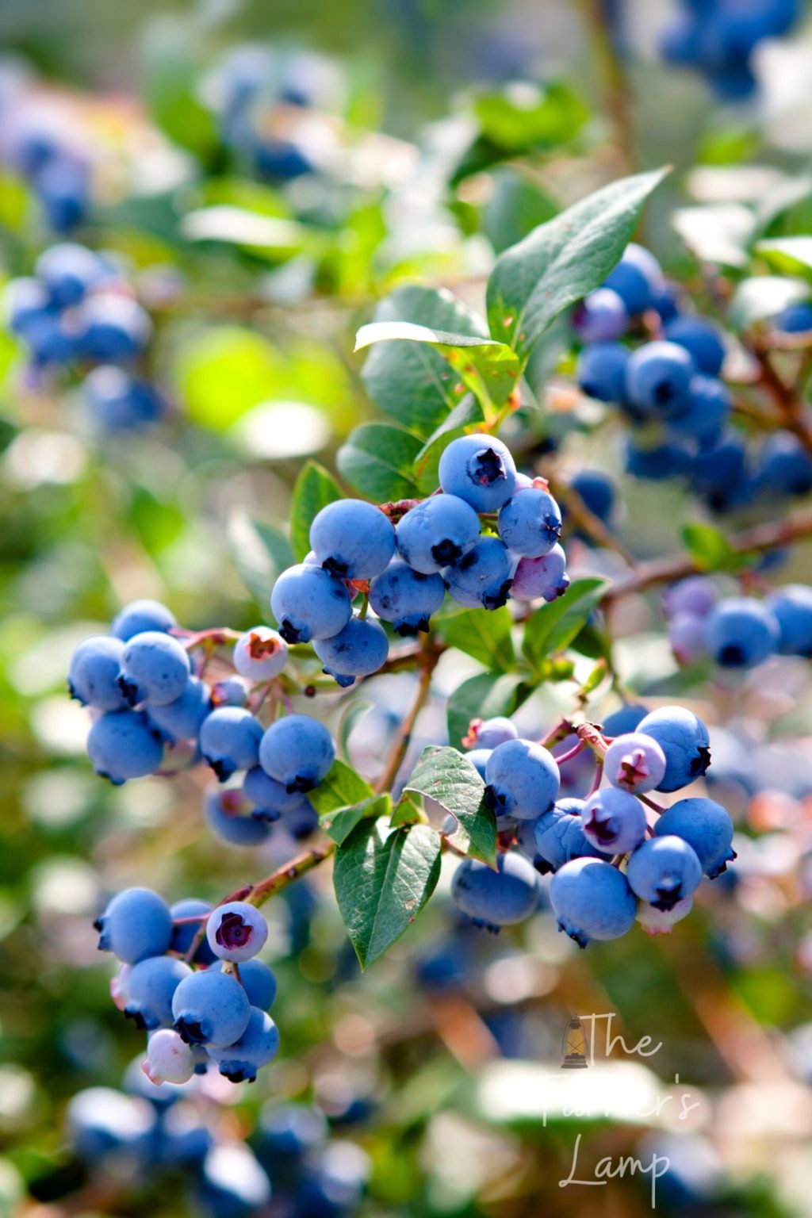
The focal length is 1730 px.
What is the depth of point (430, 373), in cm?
32.3
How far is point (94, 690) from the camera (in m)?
0.315
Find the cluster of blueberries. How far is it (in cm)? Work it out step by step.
Location: (421, 559)
Edges: (280, 627), (553, 498)
Size in the image = √((553 - 280)² + (627 - 498)²) = 302 px
Real size ≈ 4.9 cm
Distance from the camera = focal length × real size / size in the image = 1730 × 4.9 / 302 = 28.1 cm
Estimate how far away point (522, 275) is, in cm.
32.0
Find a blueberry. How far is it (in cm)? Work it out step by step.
Location: (591, 900)
Edges: (559, 868), (625, 933)
Size in the image = √((625 - 559)² + (933 - 868)²) = 93 px
Real size ≈ 1.5 cm
Distance from the camera = focal length × real size / size in the image = 1730 × 1.5 / 93 = 27.9 cm
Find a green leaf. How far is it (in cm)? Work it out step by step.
Location: (563, 259)
Edges: (492, 333), (665, 170)
Size in the image = √((665 - 492)² + (333 - 170)²) = 238 px
Real size ≈ 4.4 cm
Distance from the camera = focal length × real size / size in the image = 1730 × 4.4 / 238 = 32.0 cm
